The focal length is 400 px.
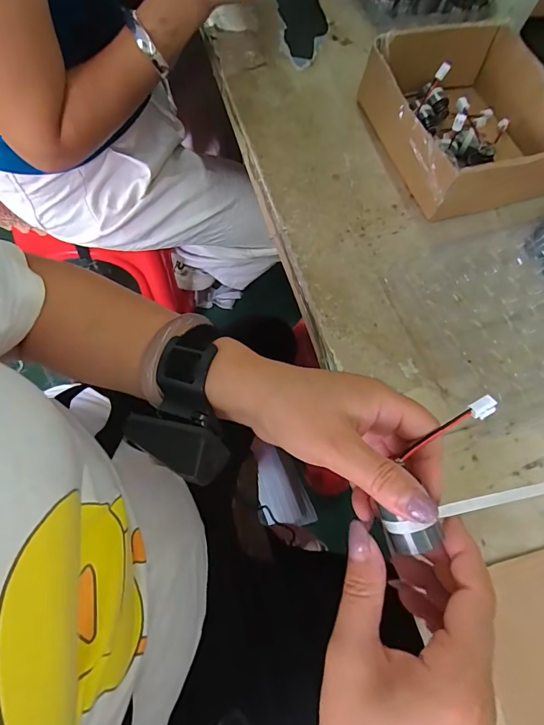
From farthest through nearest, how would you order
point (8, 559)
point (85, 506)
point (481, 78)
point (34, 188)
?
point (34, 188) > point (481, 78) > point (85, 506) > point (8, 559)

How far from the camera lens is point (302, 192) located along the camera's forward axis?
0.435 m

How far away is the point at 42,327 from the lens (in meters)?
0.278

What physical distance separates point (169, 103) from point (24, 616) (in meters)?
0.766

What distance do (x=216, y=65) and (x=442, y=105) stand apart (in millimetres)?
287

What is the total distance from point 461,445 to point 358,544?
18.0cm

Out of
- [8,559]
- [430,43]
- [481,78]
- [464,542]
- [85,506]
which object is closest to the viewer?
[8,559]

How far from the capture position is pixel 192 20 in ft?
1.359

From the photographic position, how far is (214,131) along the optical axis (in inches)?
42.41

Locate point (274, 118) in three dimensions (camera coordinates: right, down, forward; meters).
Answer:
(0.002, -0.295, 0.460)

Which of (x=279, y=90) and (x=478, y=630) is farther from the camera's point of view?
(x=279, y=90)

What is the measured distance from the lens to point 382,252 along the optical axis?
0.416 metres

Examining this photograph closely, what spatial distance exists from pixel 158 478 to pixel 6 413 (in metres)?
0.186

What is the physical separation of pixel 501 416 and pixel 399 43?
41.6 cm

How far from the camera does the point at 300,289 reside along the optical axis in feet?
1.298

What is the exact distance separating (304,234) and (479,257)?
0.181 metres

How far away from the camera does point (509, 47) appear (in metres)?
0.451

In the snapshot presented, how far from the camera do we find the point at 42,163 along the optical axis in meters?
0.461

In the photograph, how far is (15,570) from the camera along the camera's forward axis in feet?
0.588

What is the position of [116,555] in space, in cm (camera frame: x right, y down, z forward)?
(-10.0, 12.2, 27.0)

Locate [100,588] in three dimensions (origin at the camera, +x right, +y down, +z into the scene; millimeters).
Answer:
(-104, 135, 255)

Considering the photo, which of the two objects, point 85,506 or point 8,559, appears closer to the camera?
point 8,559

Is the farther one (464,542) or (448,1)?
(448,1)
